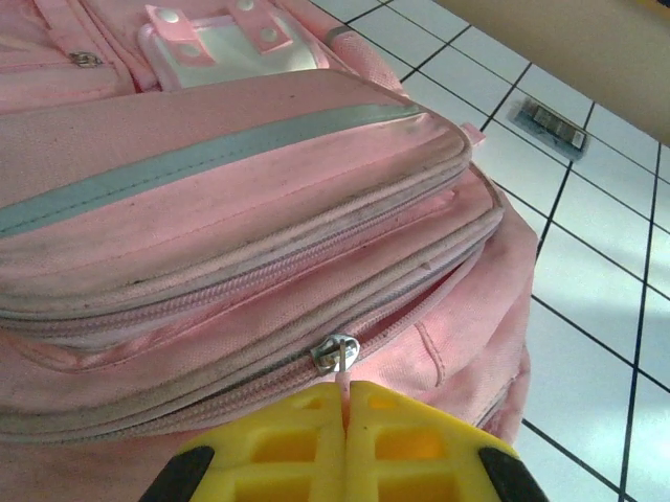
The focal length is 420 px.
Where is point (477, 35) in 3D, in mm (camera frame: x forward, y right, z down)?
(571, 201, -304)

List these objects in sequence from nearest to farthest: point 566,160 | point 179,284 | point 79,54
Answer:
point 179,284 → point 79,54 → point 566,160

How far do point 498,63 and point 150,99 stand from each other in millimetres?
487

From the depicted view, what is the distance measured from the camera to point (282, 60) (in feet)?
0.936

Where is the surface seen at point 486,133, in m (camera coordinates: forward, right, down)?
(0.435, 0.162, -0.127)

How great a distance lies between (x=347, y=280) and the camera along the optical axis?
14.7 cm

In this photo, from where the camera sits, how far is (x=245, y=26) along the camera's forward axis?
0.981ft

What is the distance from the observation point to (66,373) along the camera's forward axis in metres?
0.117

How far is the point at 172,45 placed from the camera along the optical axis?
265mm

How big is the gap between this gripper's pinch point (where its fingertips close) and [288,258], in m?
0.060

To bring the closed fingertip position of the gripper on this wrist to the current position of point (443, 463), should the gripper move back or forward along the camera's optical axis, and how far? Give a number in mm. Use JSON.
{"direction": "back", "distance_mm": 34}

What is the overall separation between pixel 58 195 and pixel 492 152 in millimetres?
387

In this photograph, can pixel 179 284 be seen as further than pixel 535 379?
No

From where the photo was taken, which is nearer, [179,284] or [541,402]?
[179,284]

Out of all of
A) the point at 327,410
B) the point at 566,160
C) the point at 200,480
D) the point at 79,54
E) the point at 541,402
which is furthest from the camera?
the point at 566,160

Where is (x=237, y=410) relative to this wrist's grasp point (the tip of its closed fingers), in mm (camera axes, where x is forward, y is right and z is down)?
(22, -28, 10)

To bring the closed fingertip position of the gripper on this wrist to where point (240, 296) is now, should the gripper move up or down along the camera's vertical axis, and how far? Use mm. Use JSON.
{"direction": "up", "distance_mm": 20}

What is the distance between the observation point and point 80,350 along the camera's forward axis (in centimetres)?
11.8

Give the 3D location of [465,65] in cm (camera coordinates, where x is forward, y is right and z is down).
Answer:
(50.9, 16.4, -23.3)

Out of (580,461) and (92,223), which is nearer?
(92,223)

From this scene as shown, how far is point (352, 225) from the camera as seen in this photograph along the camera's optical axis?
6.17 inches

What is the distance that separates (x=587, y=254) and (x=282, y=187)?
0.329 metres

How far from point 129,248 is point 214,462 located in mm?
89

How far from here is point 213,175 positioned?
0.152 metres

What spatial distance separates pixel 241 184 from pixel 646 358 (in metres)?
0.342

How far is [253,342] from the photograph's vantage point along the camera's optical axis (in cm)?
12.6
